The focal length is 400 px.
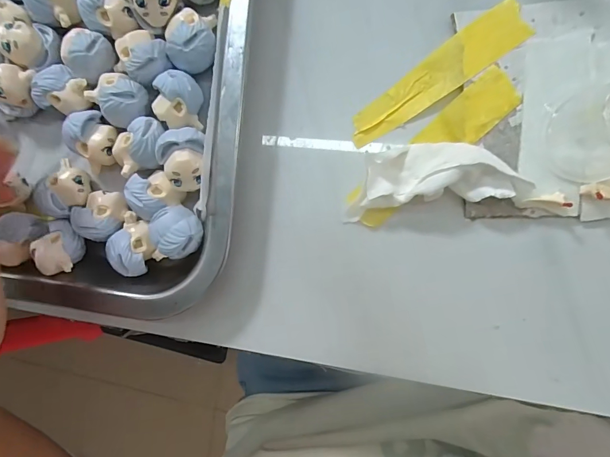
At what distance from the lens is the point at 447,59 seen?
181 mm

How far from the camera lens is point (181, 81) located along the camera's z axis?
6.94 inches

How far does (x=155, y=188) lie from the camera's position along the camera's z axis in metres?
0.181

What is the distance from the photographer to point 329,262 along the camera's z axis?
0.188m

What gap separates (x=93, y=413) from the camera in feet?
3.637

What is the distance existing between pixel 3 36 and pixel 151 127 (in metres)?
0.086

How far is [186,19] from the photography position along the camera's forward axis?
7.03 inches

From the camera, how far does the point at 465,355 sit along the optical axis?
0.181m

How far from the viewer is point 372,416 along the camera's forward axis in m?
0.280

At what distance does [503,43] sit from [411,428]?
0.224m

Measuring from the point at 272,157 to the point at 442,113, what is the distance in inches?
3.05

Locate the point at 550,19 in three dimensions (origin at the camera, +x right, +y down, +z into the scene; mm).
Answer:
(100, -86, 176)

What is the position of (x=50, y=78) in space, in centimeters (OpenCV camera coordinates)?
(-12.1, -7.1, 18.3)

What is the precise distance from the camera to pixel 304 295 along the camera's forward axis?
0.618ft

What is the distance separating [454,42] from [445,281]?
0.104m

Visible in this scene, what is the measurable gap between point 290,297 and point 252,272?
0.074ft

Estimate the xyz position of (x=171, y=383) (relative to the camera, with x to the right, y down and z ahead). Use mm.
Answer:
(-425, 494, 1253)

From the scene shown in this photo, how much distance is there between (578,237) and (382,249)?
0.258ft
